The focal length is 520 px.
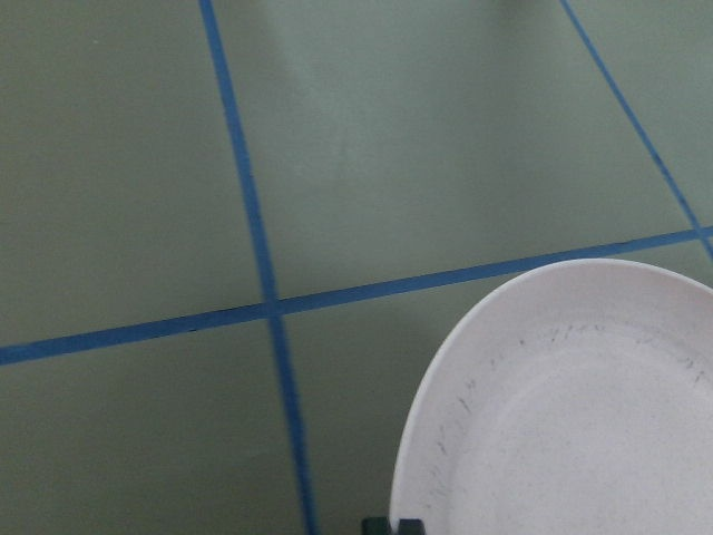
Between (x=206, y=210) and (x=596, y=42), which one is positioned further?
(x=596, y=42)

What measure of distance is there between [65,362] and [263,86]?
0.242m

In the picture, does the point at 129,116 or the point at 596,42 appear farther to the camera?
the point at 596,42

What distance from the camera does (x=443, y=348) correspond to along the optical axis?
0.199 metres

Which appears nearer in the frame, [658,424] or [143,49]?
[658,424]

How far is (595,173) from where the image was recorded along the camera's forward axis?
0.487 m

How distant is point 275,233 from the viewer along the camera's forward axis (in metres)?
0.351

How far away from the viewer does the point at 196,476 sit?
27.7 cm

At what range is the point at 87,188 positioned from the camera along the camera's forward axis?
32.0 centimetres

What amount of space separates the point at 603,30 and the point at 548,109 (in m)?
0.174

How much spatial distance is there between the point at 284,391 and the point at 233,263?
0.088 metres

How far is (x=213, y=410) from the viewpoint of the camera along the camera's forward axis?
293 millimetres

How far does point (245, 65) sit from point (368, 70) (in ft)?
0.346

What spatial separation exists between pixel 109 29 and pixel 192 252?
0.609ft

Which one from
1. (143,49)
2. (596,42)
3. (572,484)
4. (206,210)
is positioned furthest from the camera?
(596,42)

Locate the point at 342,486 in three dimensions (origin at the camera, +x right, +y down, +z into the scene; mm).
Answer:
(-8, 126, 301)

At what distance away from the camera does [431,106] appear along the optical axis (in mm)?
452

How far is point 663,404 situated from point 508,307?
0.093m

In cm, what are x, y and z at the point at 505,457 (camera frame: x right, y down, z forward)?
(6.1, 7.7, 21.2)

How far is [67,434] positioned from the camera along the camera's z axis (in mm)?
265

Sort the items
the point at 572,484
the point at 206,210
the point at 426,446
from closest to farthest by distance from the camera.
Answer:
the point at 426,446, the point at 572,484, the point at 206,210

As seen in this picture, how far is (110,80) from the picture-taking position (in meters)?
0.357

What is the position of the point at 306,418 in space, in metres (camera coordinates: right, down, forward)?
(-0.030, 0.088, 0.309)
